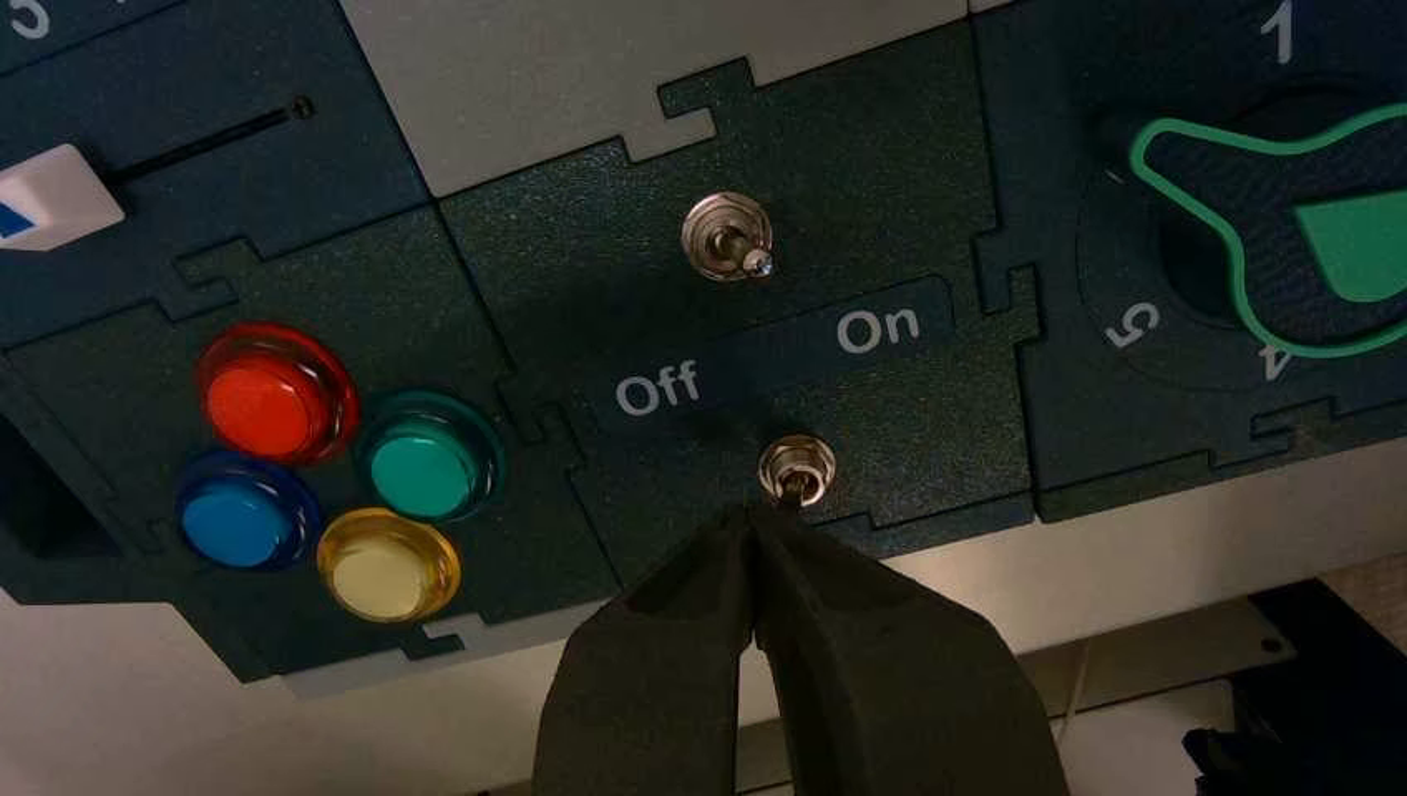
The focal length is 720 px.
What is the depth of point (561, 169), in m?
0.130
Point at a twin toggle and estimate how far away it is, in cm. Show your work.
Pixel: (729, 237)
Endpoints: (680, 239), (771, 233)
Size in the image = √((771 - 680)² + (239 - 233)²) = 91 px
True size ≈ 1.7 cm
Distance from the camera = focal length × true size / size in the image = 720 × 1.7 / 91 = 13.5 cm
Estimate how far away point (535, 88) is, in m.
0.123
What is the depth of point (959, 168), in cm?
13.0
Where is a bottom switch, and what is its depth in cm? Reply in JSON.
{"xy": [795, 473], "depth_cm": 15.5}
